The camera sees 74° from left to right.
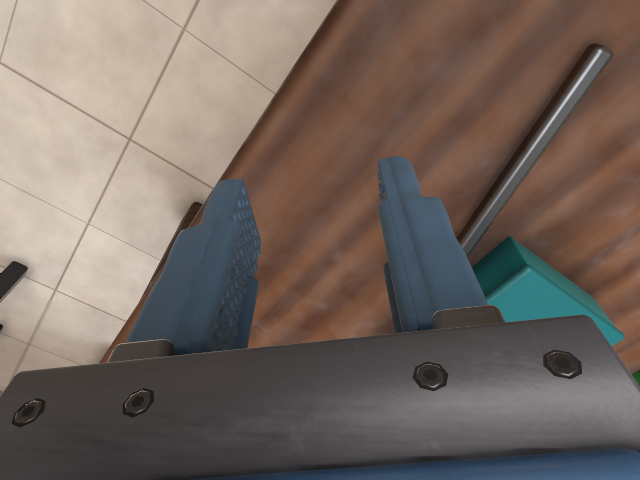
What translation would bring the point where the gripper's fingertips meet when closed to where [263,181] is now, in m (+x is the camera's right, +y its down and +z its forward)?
(-0.047, -0.037, 0.217)

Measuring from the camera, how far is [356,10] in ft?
0.967

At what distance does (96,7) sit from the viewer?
934 mm

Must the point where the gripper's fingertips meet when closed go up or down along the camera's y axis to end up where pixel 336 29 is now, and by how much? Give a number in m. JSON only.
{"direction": "up", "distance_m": 0.136}

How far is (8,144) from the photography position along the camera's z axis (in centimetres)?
111.5

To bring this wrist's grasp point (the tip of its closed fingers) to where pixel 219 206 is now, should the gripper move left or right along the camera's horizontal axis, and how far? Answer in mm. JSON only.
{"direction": "left", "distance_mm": 29}

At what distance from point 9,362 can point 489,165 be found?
1886mm

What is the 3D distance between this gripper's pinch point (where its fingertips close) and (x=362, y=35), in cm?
20.3

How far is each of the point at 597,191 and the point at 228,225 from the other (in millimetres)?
369

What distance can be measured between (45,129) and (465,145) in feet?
3.691

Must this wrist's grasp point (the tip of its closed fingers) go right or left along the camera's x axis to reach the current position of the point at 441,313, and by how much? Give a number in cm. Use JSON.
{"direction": "right", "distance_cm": 2.4}

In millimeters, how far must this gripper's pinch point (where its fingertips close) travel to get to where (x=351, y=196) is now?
228

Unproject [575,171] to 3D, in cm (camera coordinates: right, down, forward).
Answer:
(21.6, -5.8, 36.2)

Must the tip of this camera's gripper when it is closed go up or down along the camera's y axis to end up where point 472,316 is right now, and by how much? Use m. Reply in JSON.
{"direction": "down", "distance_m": 0.027}

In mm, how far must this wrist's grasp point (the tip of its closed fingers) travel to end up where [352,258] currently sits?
267

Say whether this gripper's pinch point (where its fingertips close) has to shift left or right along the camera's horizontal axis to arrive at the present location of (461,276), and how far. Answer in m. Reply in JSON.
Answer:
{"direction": "right", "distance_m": 0.031}

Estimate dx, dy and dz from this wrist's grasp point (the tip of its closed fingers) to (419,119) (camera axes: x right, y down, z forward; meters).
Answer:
(0.080, -0.082, 0.185)

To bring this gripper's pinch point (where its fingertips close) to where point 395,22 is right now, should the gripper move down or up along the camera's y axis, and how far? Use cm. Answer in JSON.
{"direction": "up", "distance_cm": 13.9}

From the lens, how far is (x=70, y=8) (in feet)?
3.069

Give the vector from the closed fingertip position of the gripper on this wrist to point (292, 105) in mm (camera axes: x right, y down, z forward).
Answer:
(-20, -91, 179)
